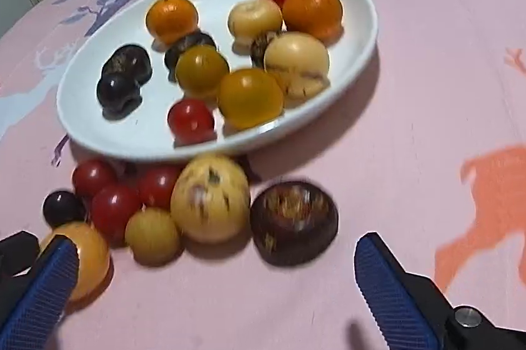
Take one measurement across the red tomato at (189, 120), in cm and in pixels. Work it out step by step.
True size ~ 2.8 cm
Edge pixels: (168, 124), (213, 117)
Apparent size = sqrt((213 - 168)**2 + (124 - 117)**2) = 46 px
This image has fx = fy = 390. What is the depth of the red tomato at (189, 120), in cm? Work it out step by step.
Depth = focal length * true size / apparent size = 390 * 2.8 / 46 = 23.7 cm
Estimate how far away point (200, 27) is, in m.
0.359
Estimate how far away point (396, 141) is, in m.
0.205
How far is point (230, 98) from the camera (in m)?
0.219
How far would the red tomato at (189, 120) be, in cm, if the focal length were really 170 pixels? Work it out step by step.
Depth = focal length * true size / apparent size = 170 * 2.8 / 46 = 10.3 cm
